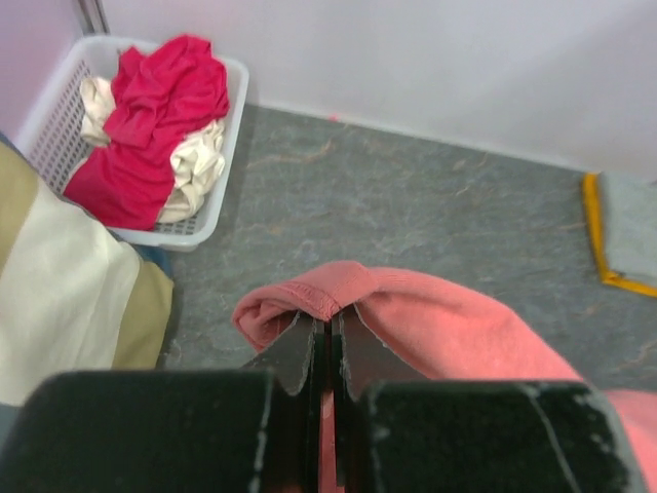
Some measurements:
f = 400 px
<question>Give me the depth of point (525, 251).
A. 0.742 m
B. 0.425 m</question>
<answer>A</answer>
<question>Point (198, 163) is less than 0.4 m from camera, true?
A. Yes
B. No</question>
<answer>B</answer>
